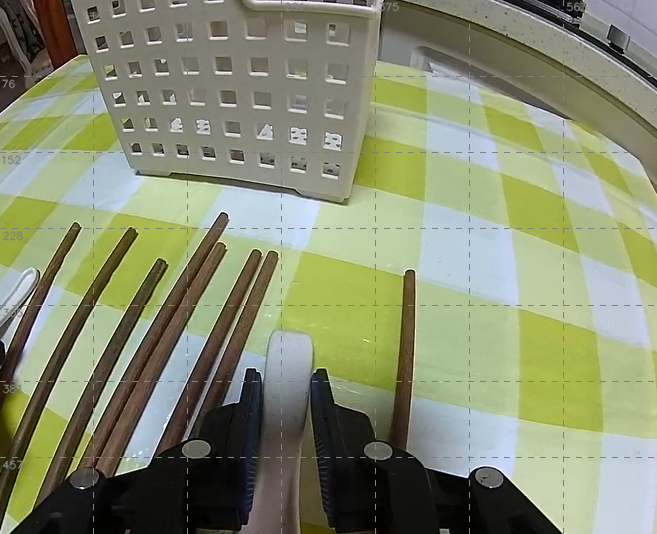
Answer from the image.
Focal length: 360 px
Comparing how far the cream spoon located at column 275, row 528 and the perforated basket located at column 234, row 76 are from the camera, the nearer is the cream spoon.
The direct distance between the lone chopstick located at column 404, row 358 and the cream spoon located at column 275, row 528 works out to 0.084 m.
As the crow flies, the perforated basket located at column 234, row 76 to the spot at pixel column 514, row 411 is 0.192 m.
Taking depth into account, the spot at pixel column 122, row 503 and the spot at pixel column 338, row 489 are 0.048 m apart.
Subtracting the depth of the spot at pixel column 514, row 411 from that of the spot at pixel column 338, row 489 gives -0.067 m.
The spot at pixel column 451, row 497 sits 0.067 m from the camera.
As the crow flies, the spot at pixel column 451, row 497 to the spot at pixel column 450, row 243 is 0.142 m.
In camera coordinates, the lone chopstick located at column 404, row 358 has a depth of 0.146 m.
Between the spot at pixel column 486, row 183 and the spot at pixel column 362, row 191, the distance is 0.090 m.
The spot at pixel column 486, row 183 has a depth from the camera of 0.225 m.
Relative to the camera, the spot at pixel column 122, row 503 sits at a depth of 0.056 m.
